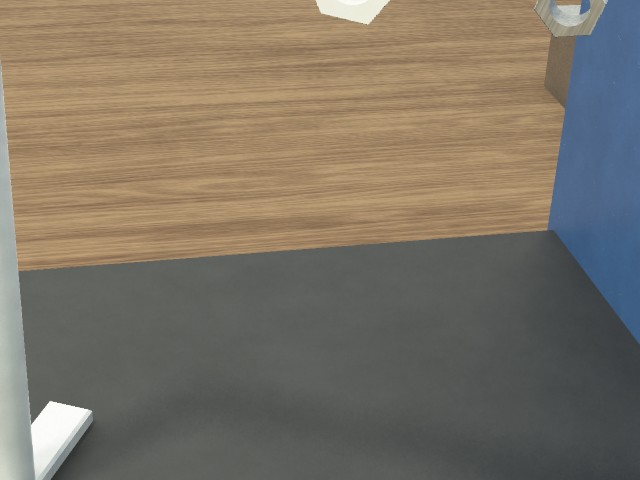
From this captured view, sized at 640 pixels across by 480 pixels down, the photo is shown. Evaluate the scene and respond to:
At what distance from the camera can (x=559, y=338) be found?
962 millimetres

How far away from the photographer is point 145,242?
9.055ft

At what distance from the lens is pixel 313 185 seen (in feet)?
9.889

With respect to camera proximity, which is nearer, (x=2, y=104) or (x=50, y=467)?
(x=2, y=104)

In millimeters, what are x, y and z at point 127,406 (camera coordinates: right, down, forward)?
(-127, 110, 871)

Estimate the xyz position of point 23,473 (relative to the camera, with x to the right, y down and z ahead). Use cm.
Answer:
(-17.3, 13.6, 76.9)

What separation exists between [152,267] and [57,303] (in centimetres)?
8.5

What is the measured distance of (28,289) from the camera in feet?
3.242

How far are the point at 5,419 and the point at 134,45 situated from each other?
9.970ft

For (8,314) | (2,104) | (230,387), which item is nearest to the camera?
(2,104)

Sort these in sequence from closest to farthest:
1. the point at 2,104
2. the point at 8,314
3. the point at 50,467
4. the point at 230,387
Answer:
the point at 2,104
the point at 8,314
the point at 50,467
the point at 230,387

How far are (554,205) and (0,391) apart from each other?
1.745ft

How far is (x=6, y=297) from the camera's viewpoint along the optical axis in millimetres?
707

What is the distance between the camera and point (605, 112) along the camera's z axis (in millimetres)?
987

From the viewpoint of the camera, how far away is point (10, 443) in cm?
75.3

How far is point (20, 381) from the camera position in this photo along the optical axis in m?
0.739

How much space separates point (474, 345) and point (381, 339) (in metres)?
0.067

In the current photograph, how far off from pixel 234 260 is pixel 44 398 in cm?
21.9

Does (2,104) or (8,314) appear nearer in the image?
(2,104)

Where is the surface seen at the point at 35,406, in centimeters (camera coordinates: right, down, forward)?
(-18.7, 10.9, 86.6)

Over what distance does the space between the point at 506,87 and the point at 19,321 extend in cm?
294.2

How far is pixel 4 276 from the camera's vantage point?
2.298ft

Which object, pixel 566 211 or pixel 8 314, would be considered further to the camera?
pixel 566 211
